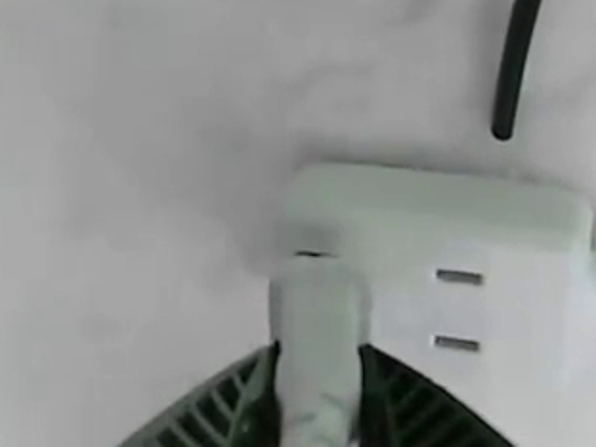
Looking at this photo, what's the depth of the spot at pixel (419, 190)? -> Approximately 13.4 centimetres.
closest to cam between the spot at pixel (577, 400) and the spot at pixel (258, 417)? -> The spot at pixel (258, 417).
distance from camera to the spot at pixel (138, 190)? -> Approximately 16.1 centimetres.
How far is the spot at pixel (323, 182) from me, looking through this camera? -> Approximately 13.8 centimetres.
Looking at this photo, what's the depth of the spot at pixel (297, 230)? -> Approximately 13.7 centimetres.
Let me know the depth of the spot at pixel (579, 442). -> Approximately 15.7 centimetres.
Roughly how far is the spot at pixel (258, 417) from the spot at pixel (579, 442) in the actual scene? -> Approximately 7.4 centimetres.
